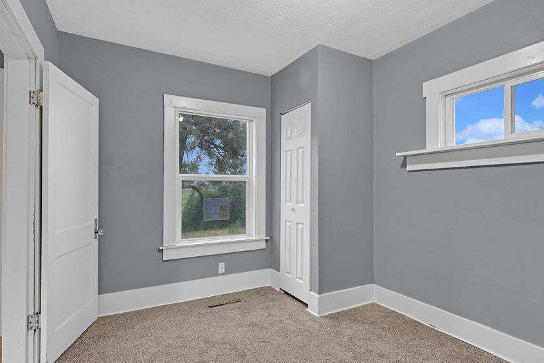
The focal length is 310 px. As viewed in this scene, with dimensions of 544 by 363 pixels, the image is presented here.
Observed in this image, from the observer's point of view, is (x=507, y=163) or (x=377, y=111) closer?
(x=507, y=163)

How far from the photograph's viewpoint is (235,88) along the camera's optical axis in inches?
144

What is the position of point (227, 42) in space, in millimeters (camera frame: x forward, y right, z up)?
(3017, -413, 1331)

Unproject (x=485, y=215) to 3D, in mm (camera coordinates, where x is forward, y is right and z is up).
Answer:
(2218, 1619, -256)

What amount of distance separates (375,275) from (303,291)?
796 millimetres

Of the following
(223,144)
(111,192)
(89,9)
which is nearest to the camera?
(89,9)

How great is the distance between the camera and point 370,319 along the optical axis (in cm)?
274

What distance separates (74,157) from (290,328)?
2240mm

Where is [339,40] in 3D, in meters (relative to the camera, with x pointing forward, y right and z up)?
(2.89, 0.65, 1.33)

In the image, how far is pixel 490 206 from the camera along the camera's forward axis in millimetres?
2188

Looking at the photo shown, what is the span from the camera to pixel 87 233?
2.65 metres

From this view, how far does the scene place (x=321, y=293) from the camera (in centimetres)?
288

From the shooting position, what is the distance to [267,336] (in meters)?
2.46

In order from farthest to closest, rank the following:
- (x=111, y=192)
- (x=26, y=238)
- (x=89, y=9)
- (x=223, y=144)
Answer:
(x=223, y=144) → (x=111, y=192) → (x=89, y=9) → (x=26, y=238)

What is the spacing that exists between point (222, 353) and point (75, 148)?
6.35 feet

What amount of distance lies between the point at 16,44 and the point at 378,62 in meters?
2.98

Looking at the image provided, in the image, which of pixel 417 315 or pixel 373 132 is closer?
pixel 417 315

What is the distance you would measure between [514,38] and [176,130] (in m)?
3.04

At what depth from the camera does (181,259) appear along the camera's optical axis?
130 inches

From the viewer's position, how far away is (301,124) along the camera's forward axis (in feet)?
10.6

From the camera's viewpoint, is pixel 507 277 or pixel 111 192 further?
pixel 111 192

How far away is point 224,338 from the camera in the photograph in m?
2.45

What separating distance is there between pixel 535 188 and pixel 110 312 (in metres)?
3.65
